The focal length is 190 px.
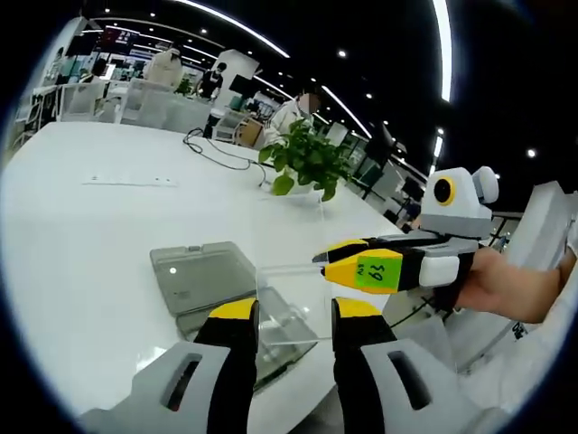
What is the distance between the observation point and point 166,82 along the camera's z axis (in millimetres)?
1271

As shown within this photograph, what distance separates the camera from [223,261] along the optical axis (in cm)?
29.9

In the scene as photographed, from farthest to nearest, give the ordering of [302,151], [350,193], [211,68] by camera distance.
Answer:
[211,68], [350,193], [302,151]

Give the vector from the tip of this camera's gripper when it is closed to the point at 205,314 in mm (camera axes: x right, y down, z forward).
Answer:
(-113, 64, 80)

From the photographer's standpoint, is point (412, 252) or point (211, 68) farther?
point (211, 68)

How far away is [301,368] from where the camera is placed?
0.21 metres

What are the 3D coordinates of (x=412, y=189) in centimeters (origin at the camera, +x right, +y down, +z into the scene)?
(297.2, -66.0, 406.2)

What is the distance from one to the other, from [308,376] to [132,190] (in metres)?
0.51

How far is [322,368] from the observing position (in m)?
0.22

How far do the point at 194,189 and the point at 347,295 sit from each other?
0.49 metres

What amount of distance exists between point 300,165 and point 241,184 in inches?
8.58

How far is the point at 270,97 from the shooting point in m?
4.71

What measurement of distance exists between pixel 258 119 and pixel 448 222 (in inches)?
205.39

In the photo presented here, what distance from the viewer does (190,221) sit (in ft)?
1.20

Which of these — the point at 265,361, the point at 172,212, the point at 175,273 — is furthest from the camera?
the point at 172,212

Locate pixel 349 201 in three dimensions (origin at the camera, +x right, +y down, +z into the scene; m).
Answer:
(0.405, -0.107, 1.341)

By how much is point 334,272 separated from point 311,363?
224 mm

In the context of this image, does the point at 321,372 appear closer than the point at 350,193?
Yes

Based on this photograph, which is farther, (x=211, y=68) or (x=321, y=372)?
(x=211, y=68)

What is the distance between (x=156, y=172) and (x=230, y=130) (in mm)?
2492

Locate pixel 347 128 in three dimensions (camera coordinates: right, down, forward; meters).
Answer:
(1.590, -2.565, 5.048)

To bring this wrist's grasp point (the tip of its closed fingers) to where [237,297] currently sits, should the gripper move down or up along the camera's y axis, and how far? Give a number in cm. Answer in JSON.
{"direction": "down", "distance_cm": 5.0}

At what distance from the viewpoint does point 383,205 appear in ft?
15.55

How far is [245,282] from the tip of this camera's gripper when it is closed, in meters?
0.19

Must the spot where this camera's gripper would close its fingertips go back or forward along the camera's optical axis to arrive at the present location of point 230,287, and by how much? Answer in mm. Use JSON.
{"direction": "forward", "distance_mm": 143}

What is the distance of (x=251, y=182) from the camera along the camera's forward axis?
72.7cm

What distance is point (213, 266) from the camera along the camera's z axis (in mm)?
280
